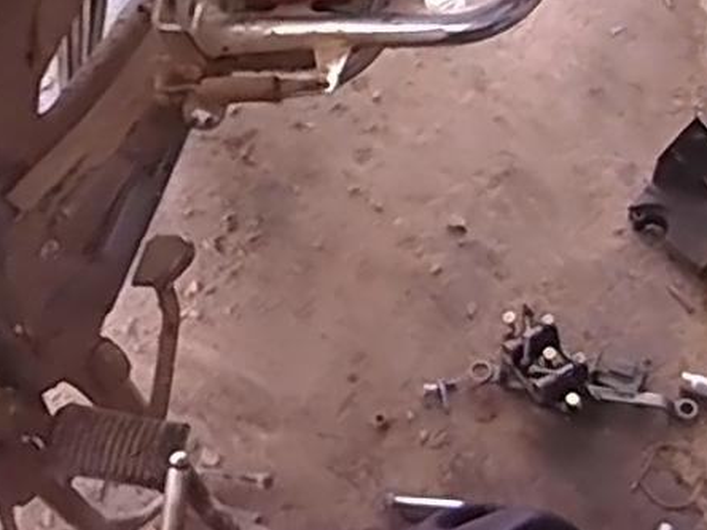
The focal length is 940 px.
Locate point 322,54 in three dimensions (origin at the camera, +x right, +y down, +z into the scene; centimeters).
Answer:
(-1.7, -12.4, 55.5)

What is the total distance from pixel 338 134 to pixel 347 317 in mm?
236

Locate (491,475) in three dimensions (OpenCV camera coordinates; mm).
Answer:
(133, 201, 904)

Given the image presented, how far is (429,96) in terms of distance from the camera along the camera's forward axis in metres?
1.14

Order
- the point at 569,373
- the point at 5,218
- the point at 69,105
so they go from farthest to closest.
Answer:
the point at 569,373 > the point at 69,105 > the point at 5,218

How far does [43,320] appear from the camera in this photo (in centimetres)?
62.6

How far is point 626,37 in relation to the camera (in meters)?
1.16

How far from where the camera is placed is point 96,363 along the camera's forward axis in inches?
26.91

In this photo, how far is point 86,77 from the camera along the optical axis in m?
0.67

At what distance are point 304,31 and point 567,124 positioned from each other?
1.955ft

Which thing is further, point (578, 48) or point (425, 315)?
point (578, 48)

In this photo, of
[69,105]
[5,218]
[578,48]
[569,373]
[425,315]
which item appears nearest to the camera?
[5,218]

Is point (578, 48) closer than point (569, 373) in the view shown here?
No

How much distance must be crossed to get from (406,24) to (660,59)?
0.70 m

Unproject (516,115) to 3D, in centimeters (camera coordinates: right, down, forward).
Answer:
(19.1, -17.4, 107.9)

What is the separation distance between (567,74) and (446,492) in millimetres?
546

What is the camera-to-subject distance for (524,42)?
1170 mm

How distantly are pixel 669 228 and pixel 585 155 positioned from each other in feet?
0.45

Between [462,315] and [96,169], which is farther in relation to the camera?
[462,315]

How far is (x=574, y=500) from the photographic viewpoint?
88.9 cm

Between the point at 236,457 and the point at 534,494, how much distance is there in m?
0.29

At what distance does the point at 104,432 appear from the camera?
0.63 m

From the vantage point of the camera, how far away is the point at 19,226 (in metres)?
0.58
